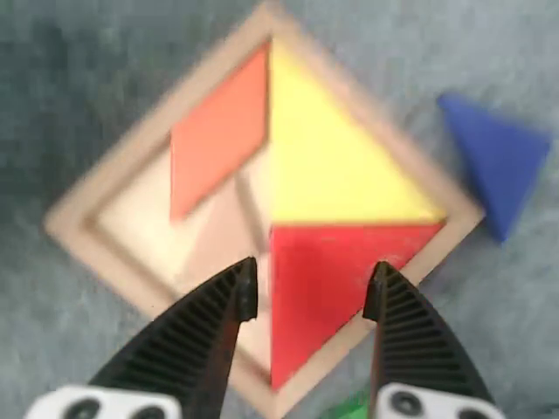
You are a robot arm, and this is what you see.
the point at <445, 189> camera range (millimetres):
157
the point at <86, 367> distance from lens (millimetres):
163
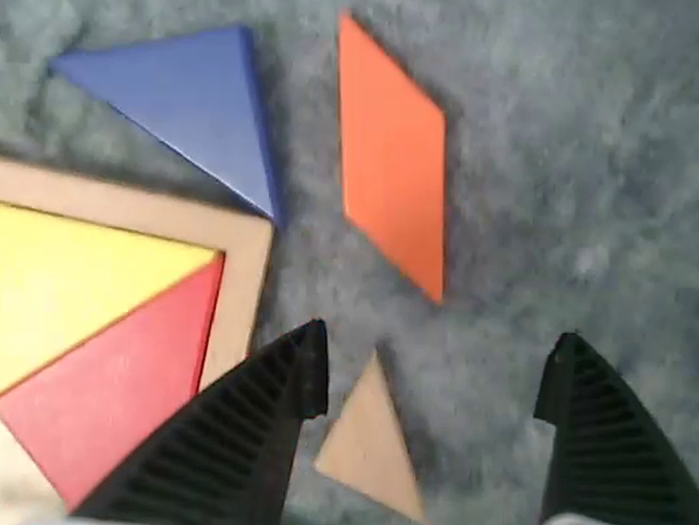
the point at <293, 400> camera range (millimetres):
111
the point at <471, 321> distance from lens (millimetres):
162
